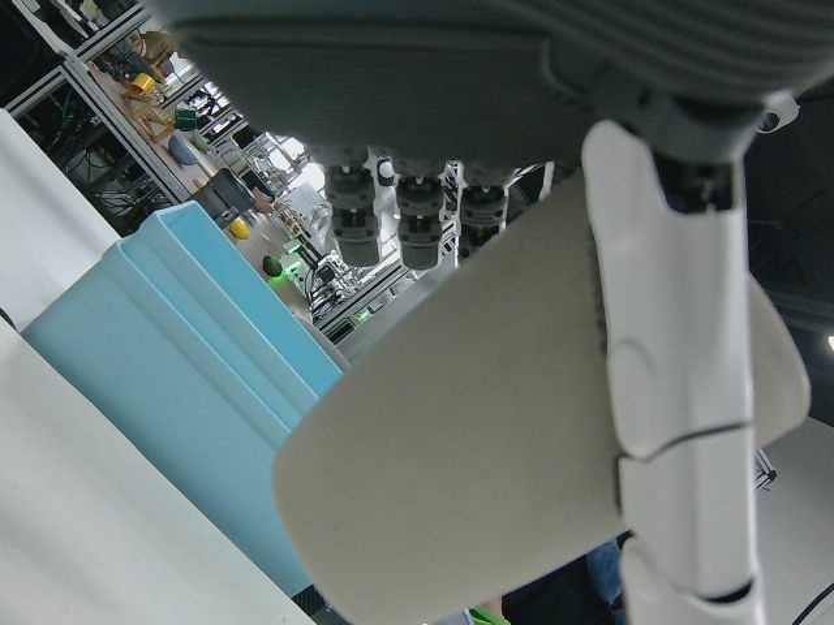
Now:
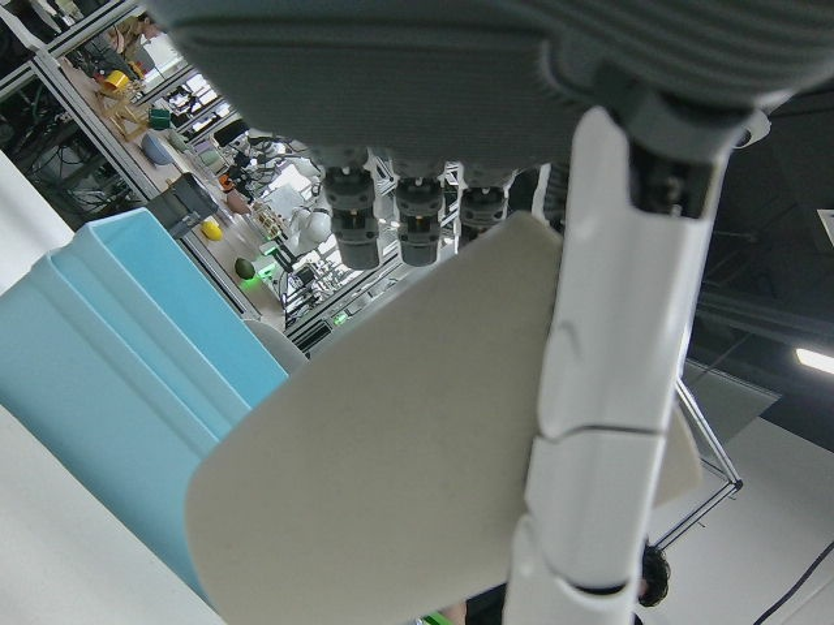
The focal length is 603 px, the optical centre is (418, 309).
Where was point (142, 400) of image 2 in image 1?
[210, 385]
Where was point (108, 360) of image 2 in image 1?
[178, 346]
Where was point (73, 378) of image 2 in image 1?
[144, 364]
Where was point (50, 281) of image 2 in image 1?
[121, 270]
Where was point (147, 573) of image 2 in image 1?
[220, 554]
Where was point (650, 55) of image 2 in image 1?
on the gripper
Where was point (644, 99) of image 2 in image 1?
on the gripper
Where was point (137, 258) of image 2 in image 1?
[189, 250]
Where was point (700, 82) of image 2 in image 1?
on the gripper
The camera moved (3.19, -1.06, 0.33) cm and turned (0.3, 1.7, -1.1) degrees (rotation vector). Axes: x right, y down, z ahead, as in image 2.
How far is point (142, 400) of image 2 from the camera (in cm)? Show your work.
Same point in image 1: (210, 385)
Lens distortion: small
Corrected for the turn = (210, 385) rotated by (-0.3, -1.7, 1.1) degrees = (188, 385)
Parallax in x = 188 - 142 = 46 px
Pixels from centre = 188 - 418 = -230 px
Depth = (focal length * move right - pixels from centre * move ahead) / parallax = (603 * 3.19 - (-230) * 0.33) / 46 = (1923.57 - (-75.9)) / 46 = 1999.47 / 46 = 43.5 cm
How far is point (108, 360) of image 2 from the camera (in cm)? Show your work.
Same point in image 1: (178, 346)
Lens distortion: small
Corrected for the turn = (178, 346) rotated by (-0.3, -1.7, 1.1) degrees = (156, 345)
Parallax in x = 156 - 108 = 48 px
Pixels from centre = 156 - 418 = -262 px
Depth = (focal length * move right - pixels from centre * move ahead) / parallax = (603 * 3.19 - (-262) * 0.33) / 48 = (1923.57 - (-86.46)) / 48 = 2010.03 / 48 = 41.9 cm
